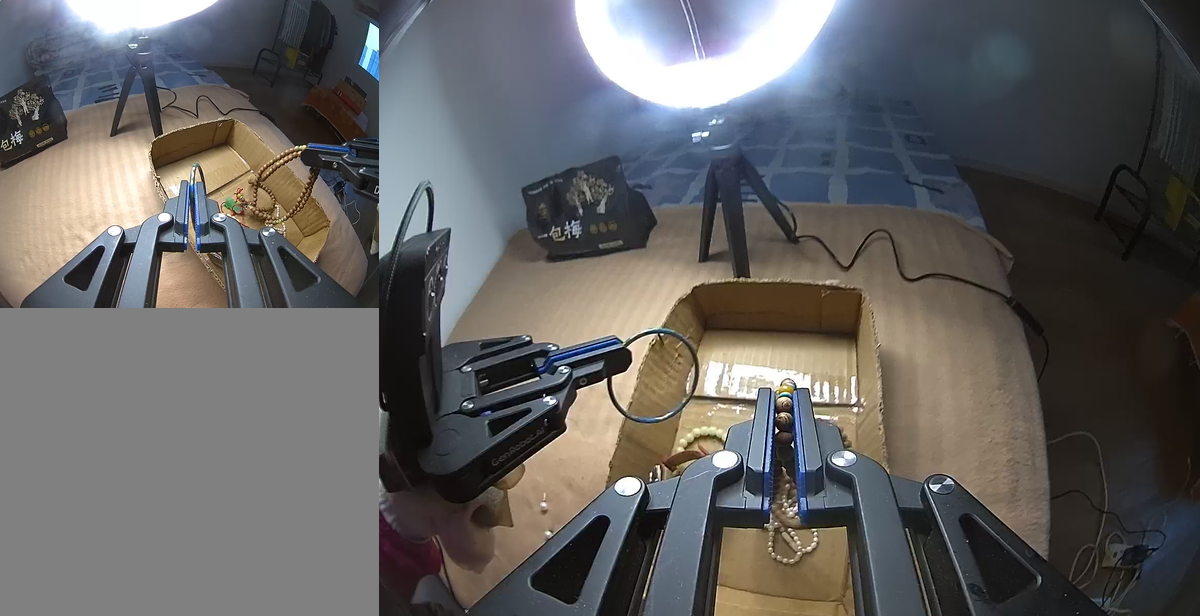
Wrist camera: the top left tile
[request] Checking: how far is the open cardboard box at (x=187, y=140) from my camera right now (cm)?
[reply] Looks like 25.5 cm.
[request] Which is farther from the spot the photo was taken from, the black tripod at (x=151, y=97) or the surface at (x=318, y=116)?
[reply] Looks like the surface at (x=318, y=116).
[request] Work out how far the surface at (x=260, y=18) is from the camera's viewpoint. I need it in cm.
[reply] Close to 121.9 cm.
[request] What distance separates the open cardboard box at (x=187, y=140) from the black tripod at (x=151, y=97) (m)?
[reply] It's about 0.091 m.
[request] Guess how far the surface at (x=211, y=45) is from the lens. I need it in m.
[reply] I'd estimate 1.394 m.
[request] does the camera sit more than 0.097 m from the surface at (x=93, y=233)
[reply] Yes.
